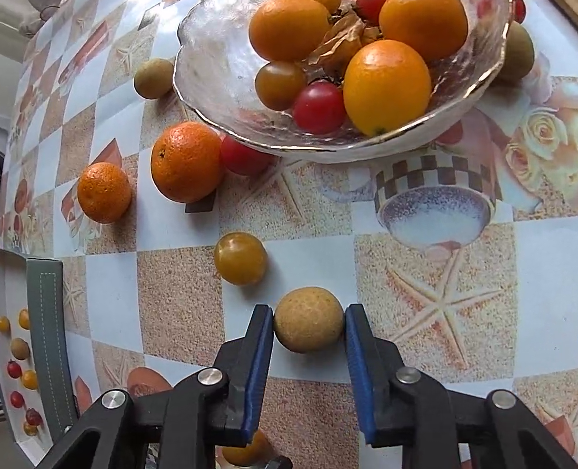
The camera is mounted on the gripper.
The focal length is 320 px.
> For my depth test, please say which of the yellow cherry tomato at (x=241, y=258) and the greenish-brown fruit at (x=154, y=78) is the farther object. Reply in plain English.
That would be the greenish-brown fruit.
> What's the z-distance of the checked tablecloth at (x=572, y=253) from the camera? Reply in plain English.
About 3.5 inches from the camera.
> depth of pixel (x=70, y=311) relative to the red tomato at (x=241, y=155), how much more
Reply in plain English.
About 3.3 inches.
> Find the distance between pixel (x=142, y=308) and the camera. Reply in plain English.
The depth is 6.9 inches.
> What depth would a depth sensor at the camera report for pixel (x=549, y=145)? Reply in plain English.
About 3.7 inches from the camera.
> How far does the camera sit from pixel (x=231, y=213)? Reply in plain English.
Estimated at 6.0 inches.
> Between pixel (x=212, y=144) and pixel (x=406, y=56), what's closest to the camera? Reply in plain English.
I'd say pixel (x=406, y=56).
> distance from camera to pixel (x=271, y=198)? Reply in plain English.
It's about 5.7 inches away.
